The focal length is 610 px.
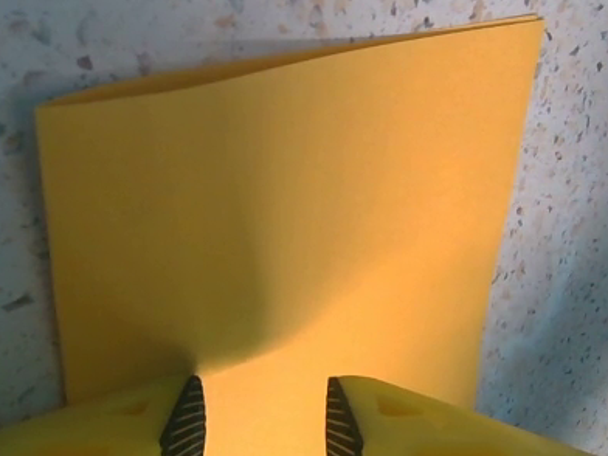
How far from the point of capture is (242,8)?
73 mm

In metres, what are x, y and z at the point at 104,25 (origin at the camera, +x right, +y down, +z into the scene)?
(-0.022, -0.022, 0.062)

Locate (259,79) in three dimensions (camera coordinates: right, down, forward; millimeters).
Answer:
(-6, -20, 78)

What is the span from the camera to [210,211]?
0.081 meters

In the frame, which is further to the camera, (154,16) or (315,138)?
(315,138)

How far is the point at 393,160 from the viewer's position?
0.338ft

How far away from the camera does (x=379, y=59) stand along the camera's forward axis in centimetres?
9.1

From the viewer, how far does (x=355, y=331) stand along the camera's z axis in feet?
0.379

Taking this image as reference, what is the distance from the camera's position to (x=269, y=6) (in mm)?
75

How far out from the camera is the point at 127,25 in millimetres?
64

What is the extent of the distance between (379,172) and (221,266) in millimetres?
32

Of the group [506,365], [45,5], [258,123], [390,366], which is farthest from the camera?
[506,365]

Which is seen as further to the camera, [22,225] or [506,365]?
[506,365]

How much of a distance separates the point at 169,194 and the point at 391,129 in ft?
0.135

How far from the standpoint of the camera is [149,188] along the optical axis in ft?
0.241

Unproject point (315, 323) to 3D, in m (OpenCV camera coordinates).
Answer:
(0.002, 0.016, 0.106)

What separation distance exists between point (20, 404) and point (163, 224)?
0.029 m

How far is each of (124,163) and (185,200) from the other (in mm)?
11

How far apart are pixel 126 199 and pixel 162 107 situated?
12 mm

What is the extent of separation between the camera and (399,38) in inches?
3.68

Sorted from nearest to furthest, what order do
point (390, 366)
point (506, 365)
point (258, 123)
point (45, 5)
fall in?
point (45, 5), point (258, 123), point (390, 366), point (506, 365)

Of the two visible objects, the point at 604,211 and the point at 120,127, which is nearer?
the point at 120,127
